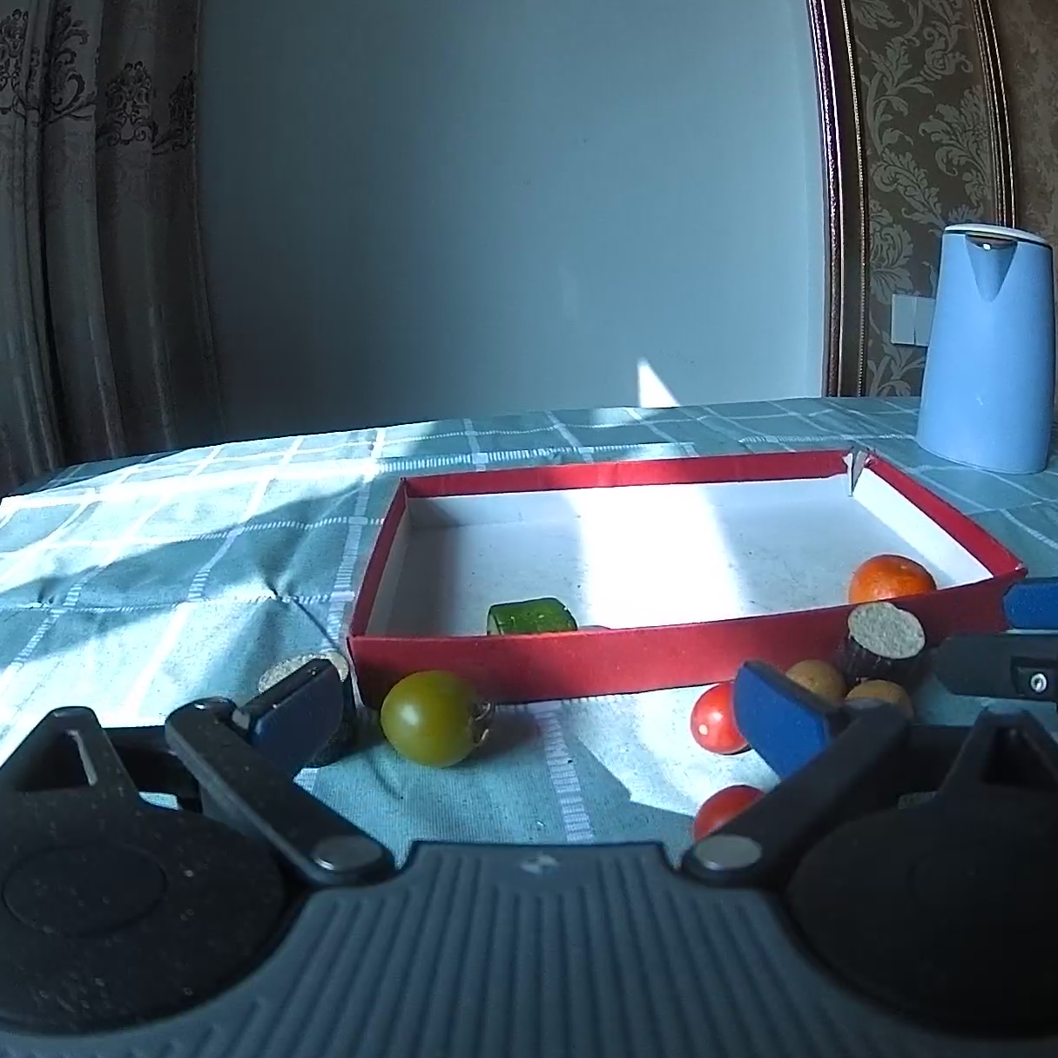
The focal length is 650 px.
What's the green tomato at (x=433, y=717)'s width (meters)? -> 0.035 meters.
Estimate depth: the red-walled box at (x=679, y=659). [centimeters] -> 24.1 centimeters.
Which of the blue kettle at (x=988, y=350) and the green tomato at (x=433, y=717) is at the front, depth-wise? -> The green tomato.
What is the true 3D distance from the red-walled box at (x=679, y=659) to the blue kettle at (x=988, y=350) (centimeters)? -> 47.5 centimeters.
